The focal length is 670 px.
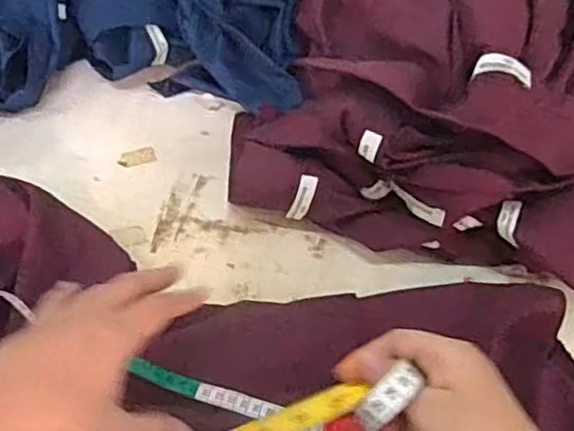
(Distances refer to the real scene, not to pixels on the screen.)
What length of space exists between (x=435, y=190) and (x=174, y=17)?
392 mm

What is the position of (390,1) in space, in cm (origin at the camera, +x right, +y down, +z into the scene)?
(10.0, -20.8, 70.5)

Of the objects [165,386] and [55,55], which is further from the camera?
[55,55]

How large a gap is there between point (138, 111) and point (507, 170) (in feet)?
1.360

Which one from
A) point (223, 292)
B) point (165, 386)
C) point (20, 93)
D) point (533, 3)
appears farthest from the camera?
point (20, 93)

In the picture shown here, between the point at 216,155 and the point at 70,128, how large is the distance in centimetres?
16.2

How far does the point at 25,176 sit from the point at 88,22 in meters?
0.243

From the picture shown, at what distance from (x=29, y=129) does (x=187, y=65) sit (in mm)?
206

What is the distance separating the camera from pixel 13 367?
1.000 feet

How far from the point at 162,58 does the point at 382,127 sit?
0.350m

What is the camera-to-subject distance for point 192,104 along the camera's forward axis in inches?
31.61

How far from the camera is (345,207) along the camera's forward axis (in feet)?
2.129

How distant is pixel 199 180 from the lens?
694mm

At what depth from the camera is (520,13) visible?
25.28 inches

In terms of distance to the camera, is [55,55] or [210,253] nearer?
[210,253]

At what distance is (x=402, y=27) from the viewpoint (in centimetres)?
69.3

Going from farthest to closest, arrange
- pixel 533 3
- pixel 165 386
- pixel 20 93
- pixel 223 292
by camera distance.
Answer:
pixel 20 93
pixel 533 3
pixel 223 292
pixel 165 386

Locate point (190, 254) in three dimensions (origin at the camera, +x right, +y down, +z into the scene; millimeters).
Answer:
(-90, 37, 615)

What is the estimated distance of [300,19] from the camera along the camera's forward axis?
0.780 meters

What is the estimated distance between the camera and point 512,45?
61.4cm

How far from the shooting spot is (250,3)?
33.67 inches

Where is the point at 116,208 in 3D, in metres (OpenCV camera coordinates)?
(-0.166, -0.005, 0.641)
